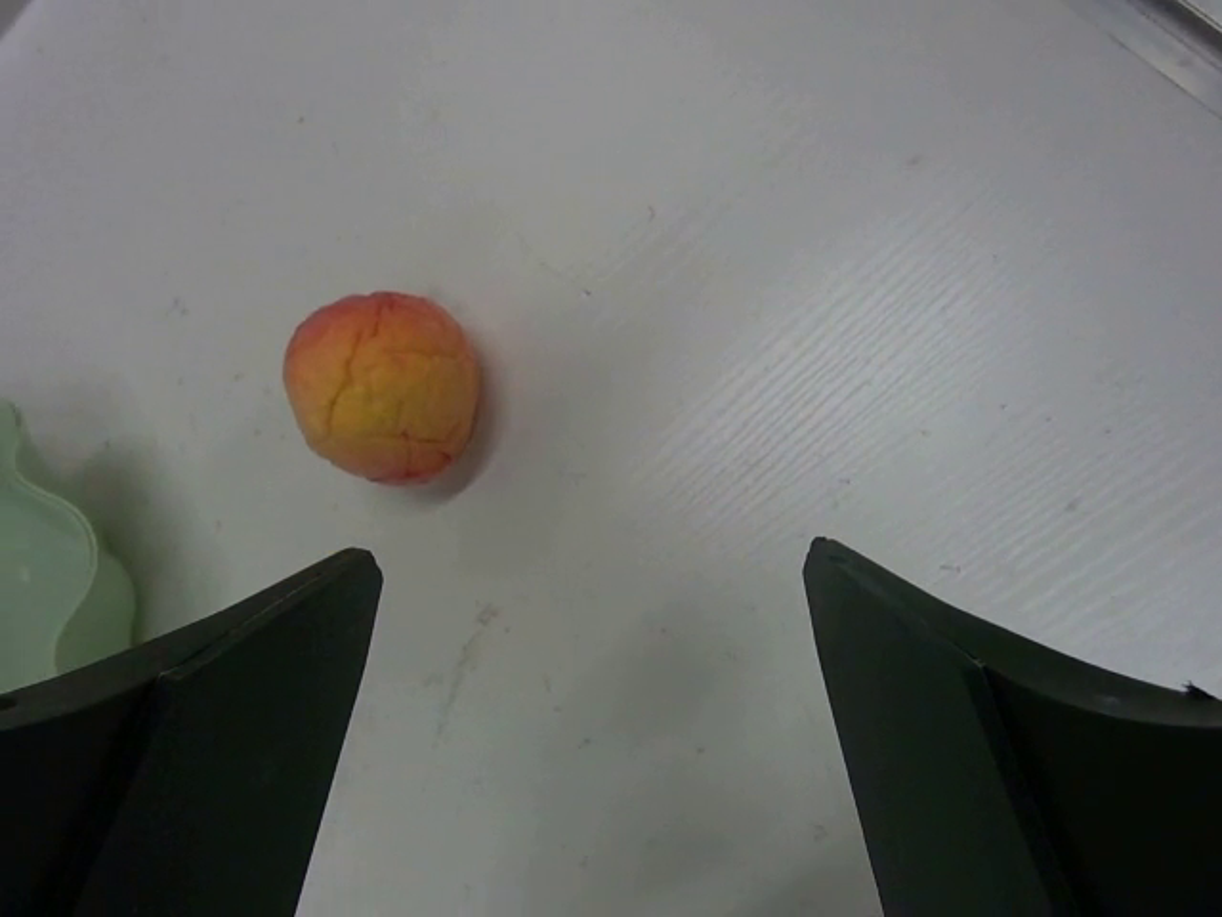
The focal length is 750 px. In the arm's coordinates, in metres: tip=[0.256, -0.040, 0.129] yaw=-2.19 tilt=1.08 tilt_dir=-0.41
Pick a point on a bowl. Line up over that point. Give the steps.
Bowl: pixel (65, 593)
Where the gripper would land: (725, 574)
Offset right in the picture ~ -0.229 m
Offset up in the picture ~ -0.002 m
Picture right, in the arm's axes = (cos(yaw), sin(yaw)) = (cos(-2.19), sin(-2.19)) = (-0.580, -0.814)
Picture up, in the arm's axes = (-sin(yaw), cos(yaw)) = (0.814, -0.580)
Move = offset right * picture right + offset up * picture up = -0.229 * (-0.580, -0.814) + (-0.002) * (0.814, -0.580) = (0.131, 0.188) m
Goal = tip + move = (0.256, -0.040) + (0.131, 0.188) = (0.387, 0.148) m
Length of the move = sqrt(0.131**2 + 0.188**2) = 0.229 m
Lined up already (within 0.02 m)? 0.229 >= 0.02, so no
